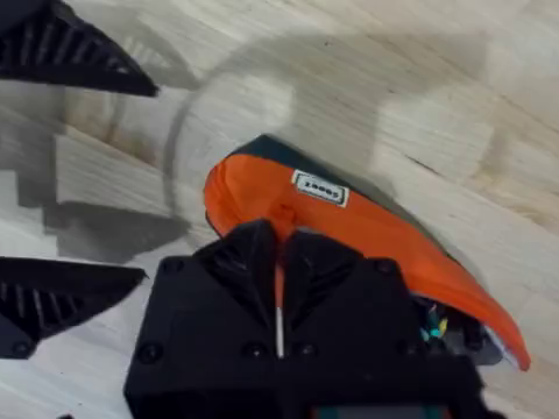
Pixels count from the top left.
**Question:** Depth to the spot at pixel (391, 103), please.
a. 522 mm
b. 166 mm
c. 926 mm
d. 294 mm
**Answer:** d. 294 mm

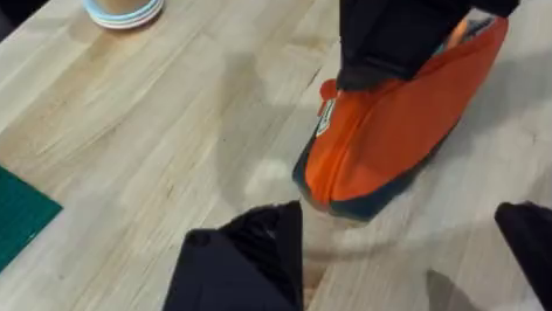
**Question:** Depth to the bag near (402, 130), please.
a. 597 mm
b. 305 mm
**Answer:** b. 305 mm

